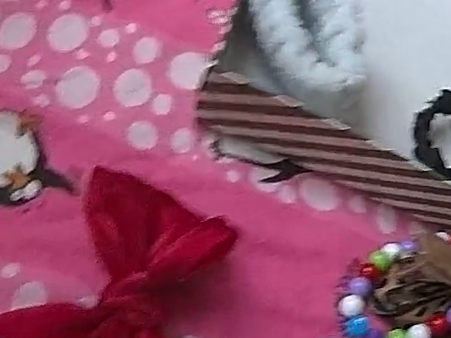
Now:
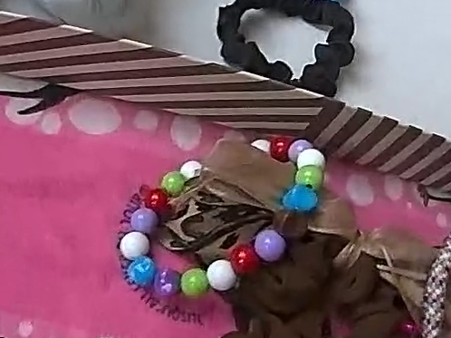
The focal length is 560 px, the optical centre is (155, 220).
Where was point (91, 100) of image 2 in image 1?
[317, 179]
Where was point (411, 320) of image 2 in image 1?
out of view
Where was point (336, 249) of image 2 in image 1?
out of view
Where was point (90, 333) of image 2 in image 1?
out of view
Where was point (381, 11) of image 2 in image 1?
out of view
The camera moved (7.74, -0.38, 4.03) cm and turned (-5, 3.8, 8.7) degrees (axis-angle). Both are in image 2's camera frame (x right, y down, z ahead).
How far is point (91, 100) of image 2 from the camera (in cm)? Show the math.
Match in image 1: (317, 179)
Lens distortion: too large to triangulate
Depth by eye ~ 21.2 cm
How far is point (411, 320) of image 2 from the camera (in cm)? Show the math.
Match in image 1: out of view, so can't triangulate
Depth by eye ~ 17.9 cm
